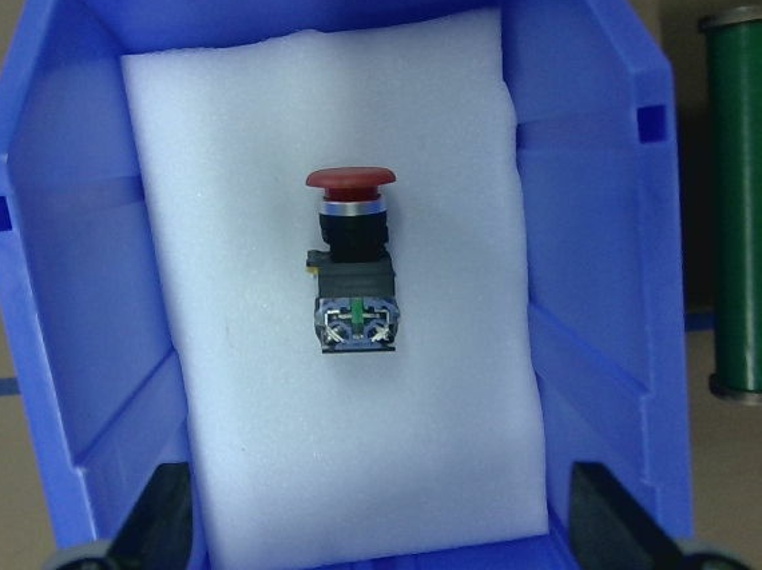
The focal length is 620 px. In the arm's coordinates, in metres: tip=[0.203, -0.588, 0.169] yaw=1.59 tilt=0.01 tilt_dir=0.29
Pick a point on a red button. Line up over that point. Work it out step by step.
Red button: at (344, 183)
Spot straight below the gripper: (367, 355)
Error right in the picture ≈ -0.009 m
Error up in the picture ≈ 0.074 m
Picture right, in the arm's axes = (cos(yaw), sin(yaw)) = (cos(1.59), sin(1.59)) = (-0.019, 1.000)
Picture up, in the arm's axes = (-sin(yaw), cos(yaw)) = (-1.000, -0.019)
Move = error right × picture right + error up × picture up = -0.009 × (-0.019, 1.000) + 0.074 × (-1.000, -0.019) = (-0.074, -0.010) m
New position = tip + move = (0.203, -0.588) + (-0.074, -0.010) = (0.129, -0.598) m
Length of the move = √((-0.074)² + (-0.010)²) = 0.075 m
Lined up before moving (within 0.02 m)? 0.075 ≥ 0.02, so no
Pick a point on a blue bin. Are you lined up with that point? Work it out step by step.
Blue bin: at (54, 166)
Spot straight below the gripper: (367, 355)
Error right in the picture ≈ -0.106 m
Error up in the picture ≈ 0.083 m
Picture right, in the arm's axes = (cos(yaw), sin(yaw)) = (cos(1.59), sin(1.59)) = (-0.019, 1.000)
Picture up, in the arm's axes = (-sin(yaw), cos(yaw)) = (-1.000, -0.019)
Move = error right × picture right + error up × picture up = -0.106 × (-0.019, 1.000) + 0.083 × (-1.000, -0.019) = (-0.081, -0.108) m
New position = tip + move = (0.203, -0.588) + (-0.081, -0.108) = (0.122, -0.696) m
Length of the move = √((-0.081)² + (-0.108)²) = 0.135 m
Lined up (within 0.02 m)? 0.135 ≥ 0.02, so no
